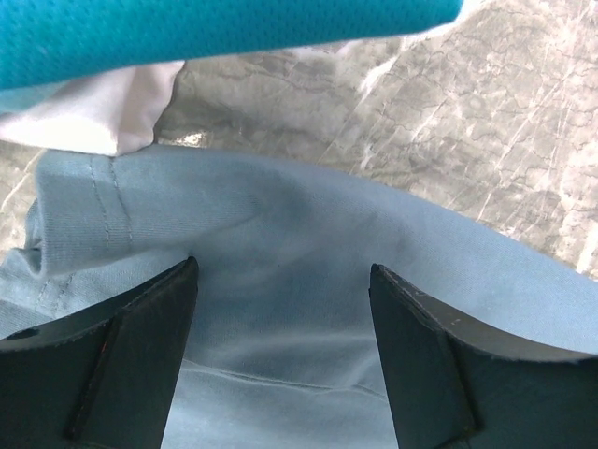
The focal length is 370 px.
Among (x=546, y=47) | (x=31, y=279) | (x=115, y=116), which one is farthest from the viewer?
(x=546, y=47)

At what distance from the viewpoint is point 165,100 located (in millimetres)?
137

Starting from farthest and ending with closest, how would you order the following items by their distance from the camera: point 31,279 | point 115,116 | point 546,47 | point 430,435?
point 546,47 > point 31,279 > point 115,116 > point 430,435

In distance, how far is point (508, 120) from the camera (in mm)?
165

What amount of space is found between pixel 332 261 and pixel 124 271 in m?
0.09

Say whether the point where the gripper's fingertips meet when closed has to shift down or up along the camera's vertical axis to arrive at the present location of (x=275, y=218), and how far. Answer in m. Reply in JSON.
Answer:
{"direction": "up", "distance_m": 0.021}

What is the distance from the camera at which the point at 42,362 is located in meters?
0.06

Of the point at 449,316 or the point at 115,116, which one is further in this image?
the point at 115,116

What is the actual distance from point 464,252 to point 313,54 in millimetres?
112

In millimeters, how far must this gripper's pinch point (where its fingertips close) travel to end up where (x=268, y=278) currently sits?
10

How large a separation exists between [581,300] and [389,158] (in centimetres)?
13.3

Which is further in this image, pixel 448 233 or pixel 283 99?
pixel 448 233

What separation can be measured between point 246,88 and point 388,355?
4.40 inches

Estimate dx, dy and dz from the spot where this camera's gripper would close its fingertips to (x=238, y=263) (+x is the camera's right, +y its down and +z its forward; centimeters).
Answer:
(-1.8, -0.3, 0.2)

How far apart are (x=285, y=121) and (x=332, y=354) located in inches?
4.13

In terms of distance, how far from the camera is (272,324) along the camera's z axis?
0.517 feet

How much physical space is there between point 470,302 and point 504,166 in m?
0.07

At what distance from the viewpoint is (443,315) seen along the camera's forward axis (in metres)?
0.09

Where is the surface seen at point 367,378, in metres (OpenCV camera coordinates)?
(0.034, 0.073, 0.175)

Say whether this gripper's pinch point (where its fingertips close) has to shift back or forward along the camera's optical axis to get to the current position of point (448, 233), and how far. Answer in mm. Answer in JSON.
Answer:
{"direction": "forward", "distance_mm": 20}

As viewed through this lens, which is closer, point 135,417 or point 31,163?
point 135,417

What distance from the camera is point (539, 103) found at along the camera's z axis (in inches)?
6.52

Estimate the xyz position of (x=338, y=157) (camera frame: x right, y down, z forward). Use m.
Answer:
(0.017, -0.029, 0.155)

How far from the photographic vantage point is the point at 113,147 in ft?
0.41

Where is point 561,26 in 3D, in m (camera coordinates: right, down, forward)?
(0.116, -0.088, 0.160)

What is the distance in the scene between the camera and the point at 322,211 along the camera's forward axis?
153 millimetres

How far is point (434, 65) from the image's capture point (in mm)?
154
